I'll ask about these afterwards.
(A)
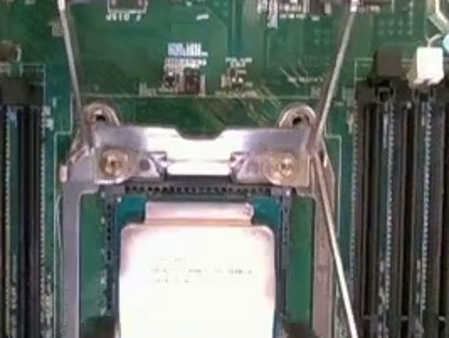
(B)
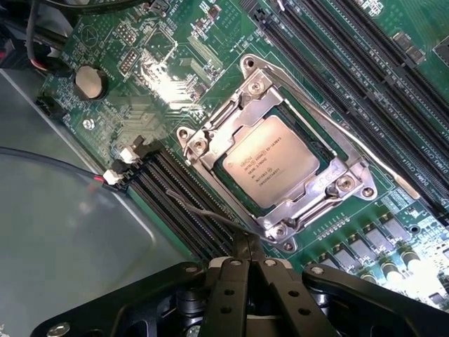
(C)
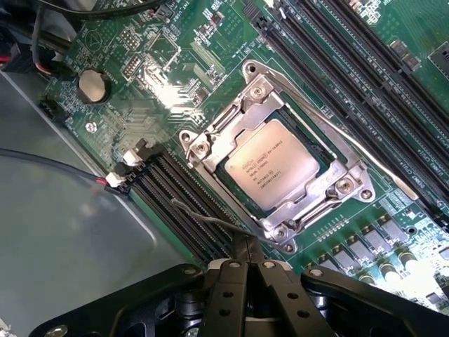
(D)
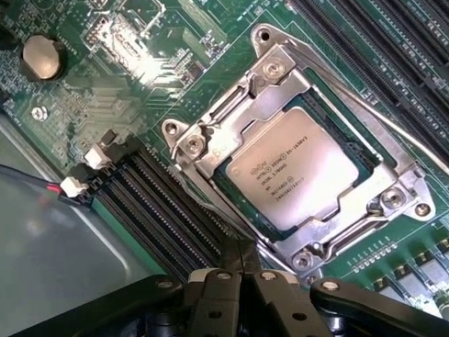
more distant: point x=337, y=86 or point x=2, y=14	point x=2, y=14
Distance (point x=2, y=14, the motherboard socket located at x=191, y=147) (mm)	120
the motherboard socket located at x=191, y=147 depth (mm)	159
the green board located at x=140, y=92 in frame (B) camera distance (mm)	173
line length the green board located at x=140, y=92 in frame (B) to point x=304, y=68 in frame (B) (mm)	100
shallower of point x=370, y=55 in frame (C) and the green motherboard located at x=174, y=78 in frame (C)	point x=370, y=55 in frame (C)
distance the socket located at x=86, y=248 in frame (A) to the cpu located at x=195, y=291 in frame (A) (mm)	34
